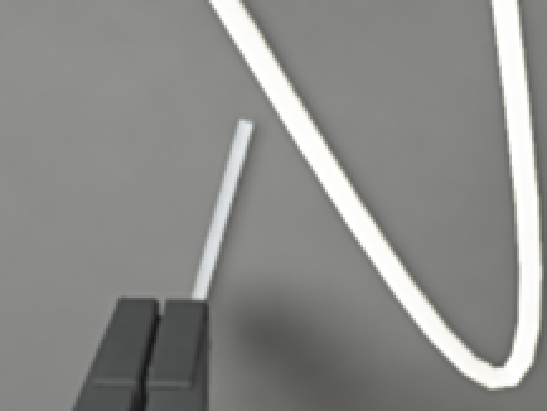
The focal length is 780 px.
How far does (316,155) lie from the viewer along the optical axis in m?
0.16

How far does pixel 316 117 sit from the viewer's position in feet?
0.53

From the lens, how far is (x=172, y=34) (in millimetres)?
149

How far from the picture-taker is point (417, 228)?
6.91 inches

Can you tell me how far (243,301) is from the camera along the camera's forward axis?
0.17 meters

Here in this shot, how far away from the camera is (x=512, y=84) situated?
0.16 metres

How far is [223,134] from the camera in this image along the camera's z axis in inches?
6.24

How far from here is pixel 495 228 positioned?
0.18 meters
